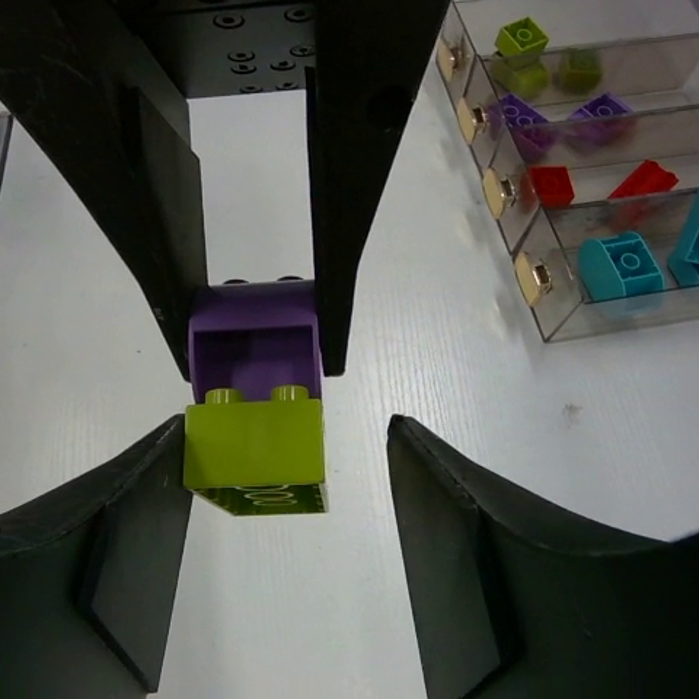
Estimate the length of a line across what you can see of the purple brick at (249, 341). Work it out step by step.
Physical size ≈ 3.2 cm
Edge pixels: (190, 345), (318, 338)
Apparent size = √((318 - 190)² + (345 - 338)²) = 128 px
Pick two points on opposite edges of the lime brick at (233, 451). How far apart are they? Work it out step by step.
Physical size ≈ 3.1 cm
Edge pixels: (184, 453), (323, 449)
Apparent size = √((323 - 184)² + (453 - 449)²) = 139 px
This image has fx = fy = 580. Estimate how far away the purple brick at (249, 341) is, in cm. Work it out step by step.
Depth = focal length × physical size / apparent size = 580 × 3.2 / 128 = 14.5 cm
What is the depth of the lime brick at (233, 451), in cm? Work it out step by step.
Depth = focal length × physical size / apparent size = 580 × 3.1 / 139 = 12.9 cm
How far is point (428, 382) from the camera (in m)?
0.416
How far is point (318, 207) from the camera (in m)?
0.122
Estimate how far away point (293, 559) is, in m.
0.364
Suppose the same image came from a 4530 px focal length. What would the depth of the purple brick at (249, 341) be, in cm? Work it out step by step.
Depth = focal length × physical size / apparent size = 4530 × 3.2 / 128 = 113.2 cm
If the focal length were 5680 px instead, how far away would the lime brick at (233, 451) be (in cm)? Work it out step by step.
Depth = focal length × physical size / apparent size = 5680 × 3.1 / 139 = 126.7 cm
